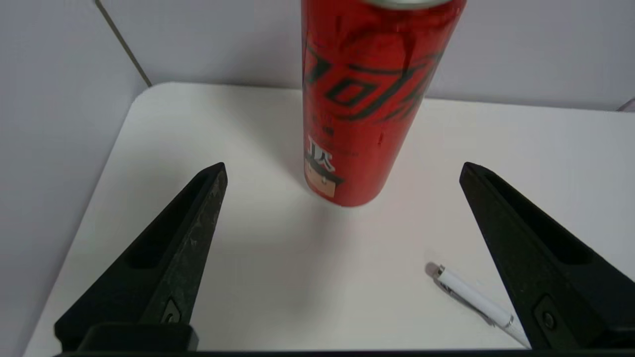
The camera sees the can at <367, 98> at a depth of 121mm.
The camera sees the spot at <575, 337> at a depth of 68mm.
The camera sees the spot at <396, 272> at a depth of 203mm.
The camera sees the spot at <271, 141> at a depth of 249mm.
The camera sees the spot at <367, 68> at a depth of 109mm.
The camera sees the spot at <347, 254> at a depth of 208mm.
